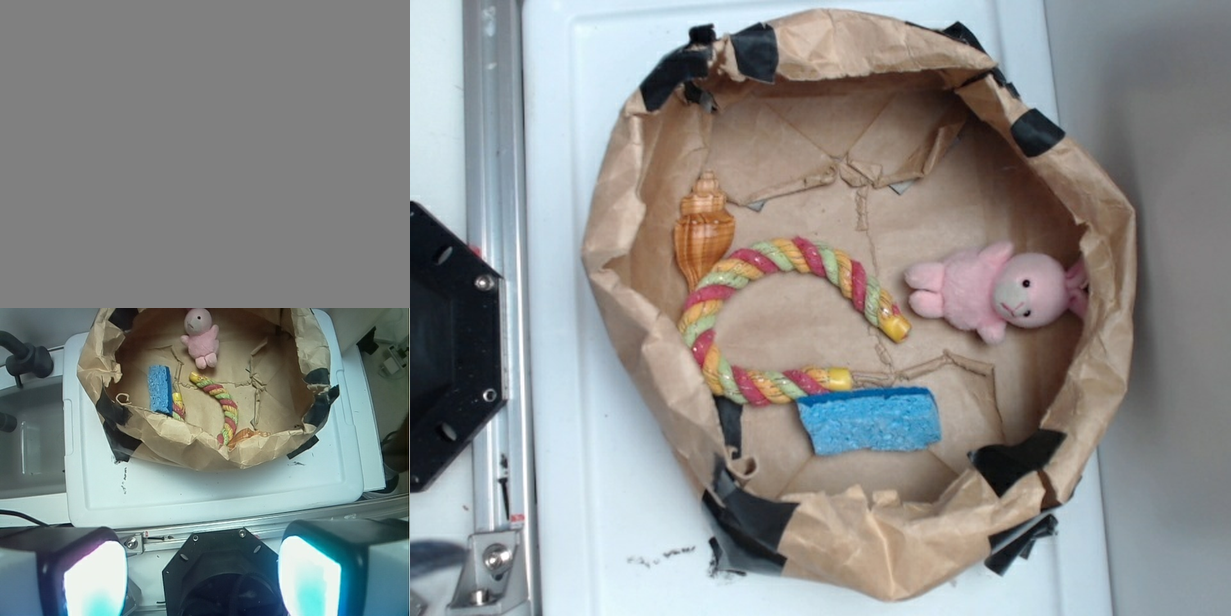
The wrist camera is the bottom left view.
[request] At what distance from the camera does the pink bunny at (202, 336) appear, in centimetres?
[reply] approximately 27.7 cm
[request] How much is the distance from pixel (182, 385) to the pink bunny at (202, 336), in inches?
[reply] approximately 2.7 in
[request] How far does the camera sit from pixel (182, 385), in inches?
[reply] approximately 11.4 in
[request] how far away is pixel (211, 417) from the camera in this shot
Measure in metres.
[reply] approximately 0.286 m
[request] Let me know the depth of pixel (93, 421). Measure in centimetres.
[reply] approximately 30.2 cm
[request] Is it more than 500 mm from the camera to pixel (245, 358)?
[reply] no
